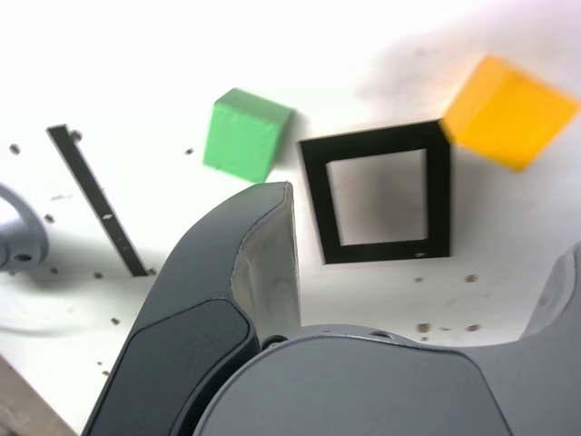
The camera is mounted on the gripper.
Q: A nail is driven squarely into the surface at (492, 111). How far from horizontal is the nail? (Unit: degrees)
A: 89 degrees
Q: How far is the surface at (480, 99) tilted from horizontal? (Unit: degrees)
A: 89 degrees
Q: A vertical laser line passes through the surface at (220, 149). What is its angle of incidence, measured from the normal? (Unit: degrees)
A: 2 degrees
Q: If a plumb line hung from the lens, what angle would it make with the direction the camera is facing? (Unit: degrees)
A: 34 degrees
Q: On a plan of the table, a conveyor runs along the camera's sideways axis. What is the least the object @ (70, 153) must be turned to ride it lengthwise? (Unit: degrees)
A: 76 degrees
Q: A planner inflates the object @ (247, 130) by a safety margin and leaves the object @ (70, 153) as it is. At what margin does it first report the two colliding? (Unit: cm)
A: 12.8 centimetres
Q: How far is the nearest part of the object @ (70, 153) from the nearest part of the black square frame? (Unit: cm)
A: 17.2 centimetres
